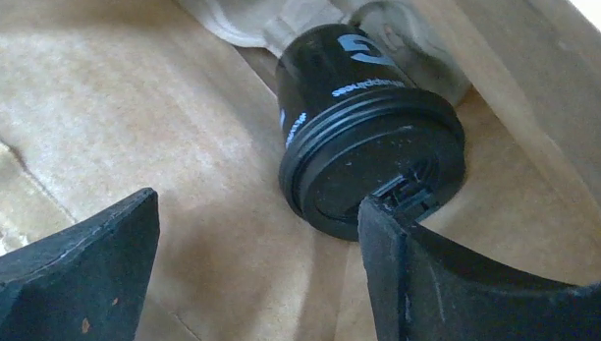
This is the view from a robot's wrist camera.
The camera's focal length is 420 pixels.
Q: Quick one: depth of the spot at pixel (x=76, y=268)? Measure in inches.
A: 3.4 in
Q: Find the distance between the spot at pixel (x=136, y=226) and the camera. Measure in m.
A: 0.123 m
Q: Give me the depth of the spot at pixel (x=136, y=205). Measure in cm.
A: 12.4 cm
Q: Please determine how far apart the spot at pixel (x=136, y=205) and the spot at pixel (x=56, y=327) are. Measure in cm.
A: 4.9 cm
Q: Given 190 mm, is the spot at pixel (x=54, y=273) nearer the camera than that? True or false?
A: true
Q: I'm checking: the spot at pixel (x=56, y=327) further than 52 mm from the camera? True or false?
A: true
